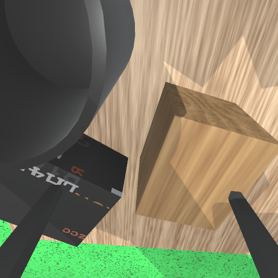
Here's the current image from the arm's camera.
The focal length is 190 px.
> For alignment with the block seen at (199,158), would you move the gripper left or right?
Right
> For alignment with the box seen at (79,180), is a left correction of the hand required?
Yes
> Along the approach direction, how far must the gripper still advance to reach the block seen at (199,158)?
0.2 in
